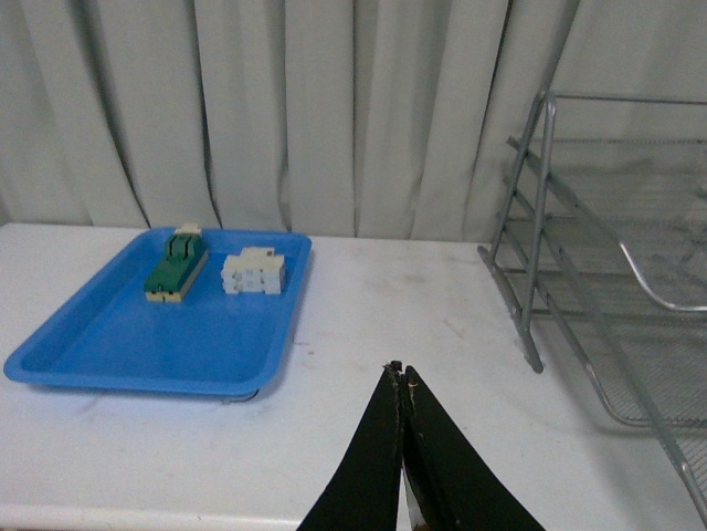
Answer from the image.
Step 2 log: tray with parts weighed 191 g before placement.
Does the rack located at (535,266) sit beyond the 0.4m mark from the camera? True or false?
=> True.
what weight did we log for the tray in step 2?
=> The tray with parts was logged at 191 g.
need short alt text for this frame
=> Gripper facing blue tray and wire rack
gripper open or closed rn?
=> Closed, fingertips together
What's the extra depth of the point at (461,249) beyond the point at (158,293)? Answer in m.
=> 0.141
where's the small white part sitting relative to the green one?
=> The white part is next to the green one, on its right.
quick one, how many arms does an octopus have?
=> An octopus has eight arms.
